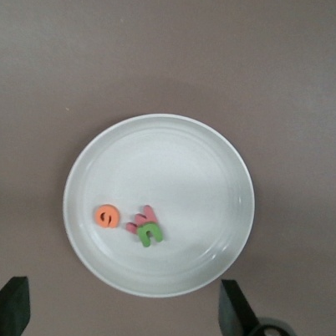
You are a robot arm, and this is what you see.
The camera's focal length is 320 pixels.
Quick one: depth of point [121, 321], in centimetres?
38.4
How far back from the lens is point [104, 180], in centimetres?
34.3
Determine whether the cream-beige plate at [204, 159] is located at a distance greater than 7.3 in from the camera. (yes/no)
Yes.
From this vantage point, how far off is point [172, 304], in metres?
0.384
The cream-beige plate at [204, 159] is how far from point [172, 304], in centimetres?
17.9
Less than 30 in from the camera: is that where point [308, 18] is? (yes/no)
Yes.
